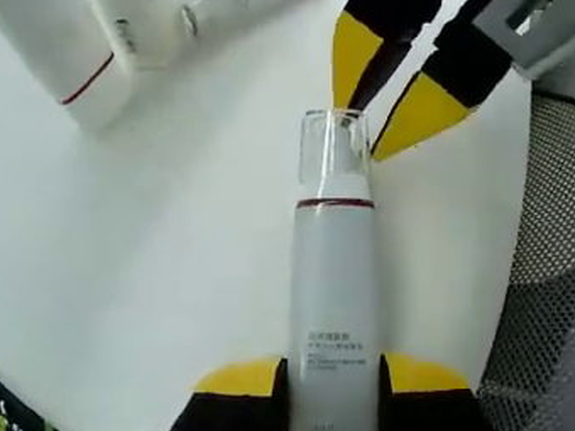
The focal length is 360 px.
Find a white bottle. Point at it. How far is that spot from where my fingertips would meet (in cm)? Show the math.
Where the fingertips would meet: pixel (315, 332), depth ≈ 12.4 cm
White bottle: pixel (334, 359), depth ≈ 9.7 cm
Forward = object depth - fingertip depth = 9.7 - 12.4 = -2.7 cm
Right of the fingertips ≈ 0.6 cm
Down from the fingertips ≈ -0.2 cm
Straight-line distance = sqrt(forward^2 + right^2 + down^2) = sqrt((-2.7)^2 + 0.6^2 + (-0.2)^2) = 2.8 cm
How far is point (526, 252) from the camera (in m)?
0.150
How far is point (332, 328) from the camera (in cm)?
10.1
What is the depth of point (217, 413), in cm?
7.0
